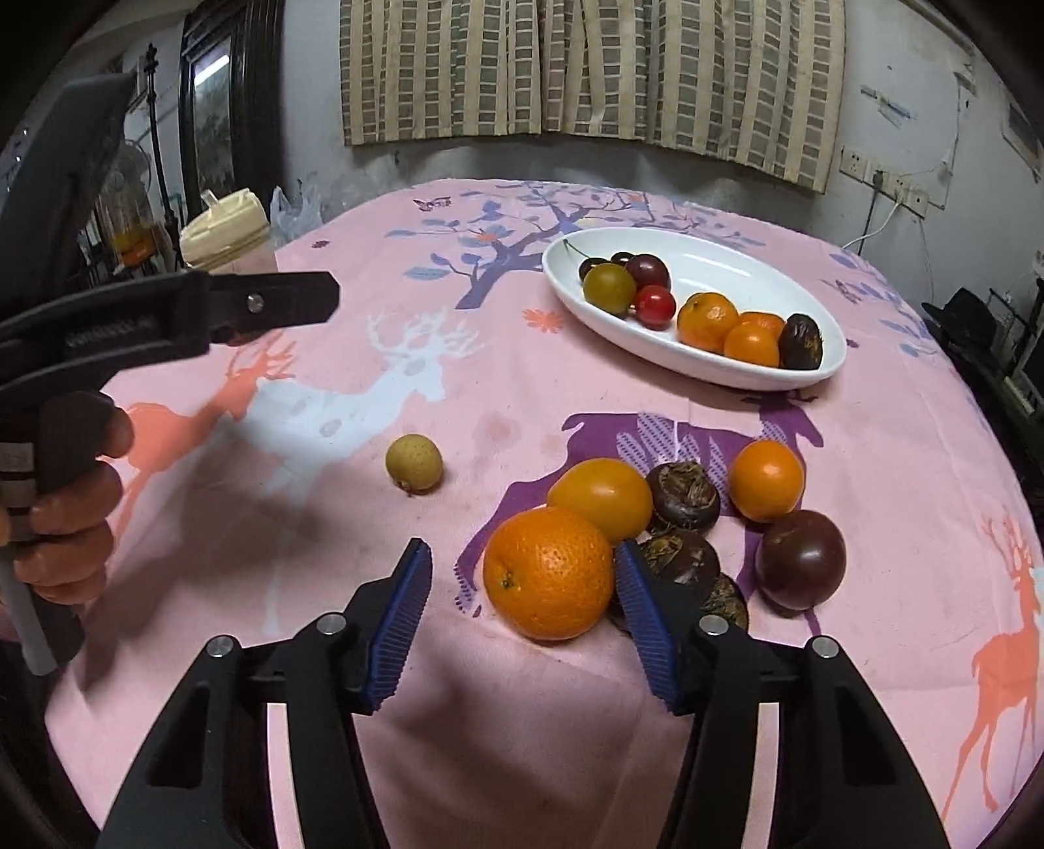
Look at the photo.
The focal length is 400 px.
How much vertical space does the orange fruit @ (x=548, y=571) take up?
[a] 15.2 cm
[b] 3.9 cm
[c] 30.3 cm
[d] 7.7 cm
b
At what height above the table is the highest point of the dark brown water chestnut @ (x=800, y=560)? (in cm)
3.3 cm
